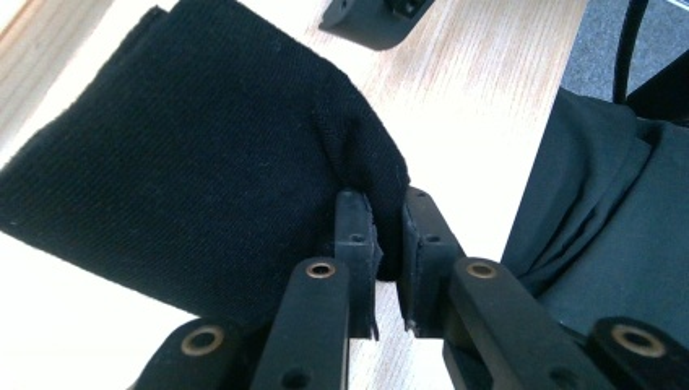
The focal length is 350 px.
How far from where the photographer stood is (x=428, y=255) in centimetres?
7.4

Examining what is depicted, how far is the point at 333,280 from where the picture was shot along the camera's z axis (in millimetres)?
68

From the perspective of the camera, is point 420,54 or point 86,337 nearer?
point 86,337

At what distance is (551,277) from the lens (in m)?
0.206

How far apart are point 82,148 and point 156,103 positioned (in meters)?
0.016

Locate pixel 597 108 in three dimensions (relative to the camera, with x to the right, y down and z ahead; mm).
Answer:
(163, -56, 226)

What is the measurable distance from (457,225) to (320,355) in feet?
0.315

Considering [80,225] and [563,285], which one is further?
[563,285]

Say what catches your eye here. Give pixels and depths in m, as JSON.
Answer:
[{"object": "black cloth", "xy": [186, 153], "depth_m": 0.073}]

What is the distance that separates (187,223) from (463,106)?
0.376ft

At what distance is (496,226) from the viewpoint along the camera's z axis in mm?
136

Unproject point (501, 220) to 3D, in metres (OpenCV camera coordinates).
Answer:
(0.061, 0.010, 0.137)

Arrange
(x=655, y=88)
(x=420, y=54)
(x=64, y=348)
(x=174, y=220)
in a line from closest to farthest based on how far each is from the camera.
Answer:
(x=174, y=220) < (x=64, y=348) < (x=420, y=54) < (x=655, y=88)

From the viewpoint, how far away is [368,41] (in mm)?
103

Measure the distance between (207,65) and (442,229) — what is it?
0.060 metres

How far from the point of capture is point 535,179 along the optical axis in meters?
0.207

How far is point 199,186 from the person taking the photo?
0.076 metres

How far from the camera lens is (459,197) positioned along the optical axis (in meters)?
0.137
